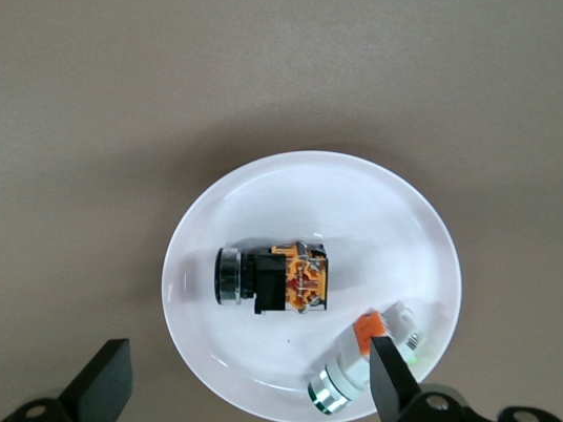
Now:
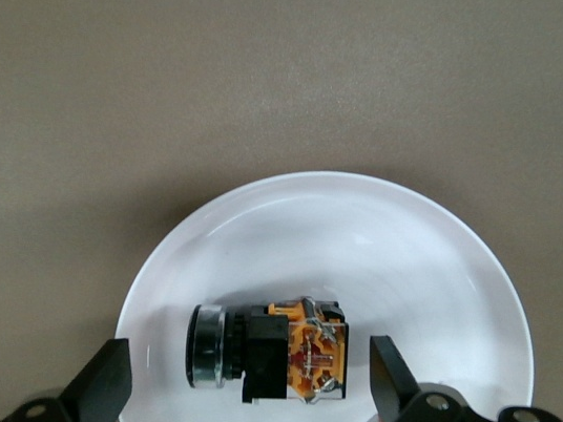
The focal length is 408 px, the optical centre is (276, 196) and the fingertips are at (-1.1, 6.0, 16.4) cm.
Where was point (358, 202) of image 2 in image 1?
[337, 171]
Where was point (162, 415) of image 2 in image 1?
[198, 327]
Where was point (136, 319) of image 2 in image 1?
[176, 260]
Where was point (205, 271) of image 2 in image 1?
[224, 223]
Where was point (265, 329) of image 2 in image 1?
[269, 264]
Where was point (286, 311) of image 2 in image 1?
[284, 251]
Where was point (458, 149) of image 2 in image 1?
[413, 129]
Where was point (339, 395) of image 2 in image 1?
[322, 308]
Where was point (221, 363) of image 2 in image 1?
[239, 288]
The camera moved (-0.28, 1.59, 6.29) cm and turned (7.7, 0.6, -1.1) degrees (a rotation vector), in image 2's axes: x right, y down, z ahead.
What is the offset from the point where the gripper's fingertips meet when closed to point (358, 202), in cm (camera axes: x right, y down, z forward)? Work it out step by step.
Same point in image 1: (337, 171)
Lens distortion: small
Without the rotation = (337, 171) rotated by (-7.7, -0.6, 1.1) degrees = (333, 227)
Disparity in x = 333 - 358 = -25 px
Pixels from centre = 333 - 276 = 57 px
Depth = (focal length * move right - pixels from centre * move ahead) / disparity = (408 * (-0.28) - 57 * 6.29) / (-25) = (-114.24 - 358.53) / (-25) = -472.77 / (-25) = 18.9 cm
Right of the camera = (x - centre x) * depth / focal length = (358 - 276) * 18.9 / 408 = 3.8 cm
Down from the camera = (y - centre y) * depth / focal length = (202 - 196) * 18.9 / 408 = 0.3 cm
From the fingertips = (right, down, depth) - fingertips = (3.8, 0.3, 18.9) - (-1.1, 6.0, 16.4) = (4.9, -5.7, 2.5) cm
Between the fingers? no
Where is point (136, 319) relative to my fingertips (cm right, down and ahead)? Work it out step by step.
Same point in image 1: (176, 260)
Lens distortion: small
Without the rotation = (176, 260) rotated by (-7.7, -0.6, 1.1) degrees = (167, 316)
Disparity in x = 167 - 136 = 31 px
Pixels from centre = 167 - 276 = -109 px
Depth = (focal length * move right - pixels from centre * move ahead) / disparity = (408 * (-0.28) - (-109) * 6.29) / 31 = (-114.24 - (-685.61)) / 31 = 571.37 / 31 = 18.4 cm
Right of the camera = (x - centre x) * depth / focal length = (136 - 276) * 18.4 / 408 = -6.3 cm
Down from the camera = (y - centre y) * depth / focal length = (319 - 196) * 18.4 / 408 = 5.5 cm
From the fingertips = (right, down, depth) - fingertips = (-6.3, 5.5, 18.4) - (-1.1, 6.0, 16.4) = (-5.2, -0.5, 2.0) cm
Between the fingers? no
